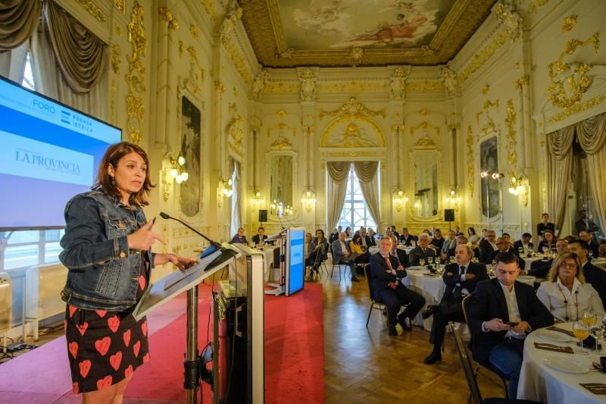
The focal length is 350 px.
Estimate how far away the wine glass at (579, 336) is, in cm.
203.9
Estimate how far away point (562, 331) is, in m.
2.330
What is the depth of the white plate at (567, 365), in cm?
172.4
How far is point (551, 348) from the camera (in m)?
1.995
